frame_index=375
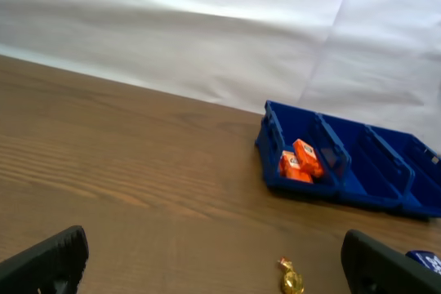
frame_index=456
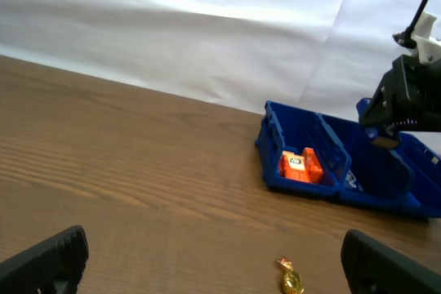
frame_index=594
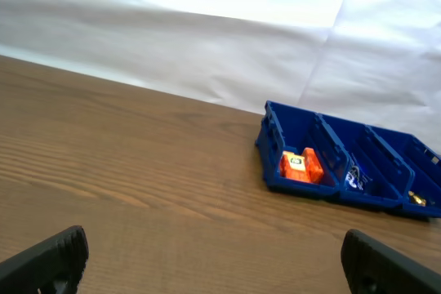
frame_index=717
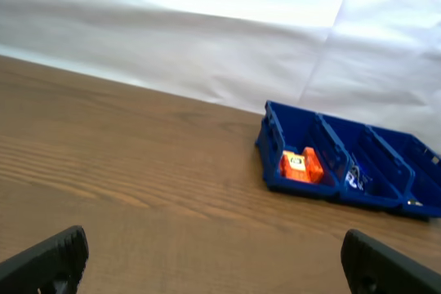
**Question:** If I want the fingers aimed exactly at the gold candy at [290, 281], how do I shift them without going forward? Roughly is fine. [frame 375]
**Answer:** 74 millimeters to the right and 164 millimeters down

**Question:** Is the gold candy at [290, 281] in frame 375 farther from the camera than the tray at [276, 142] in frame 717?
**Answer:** No

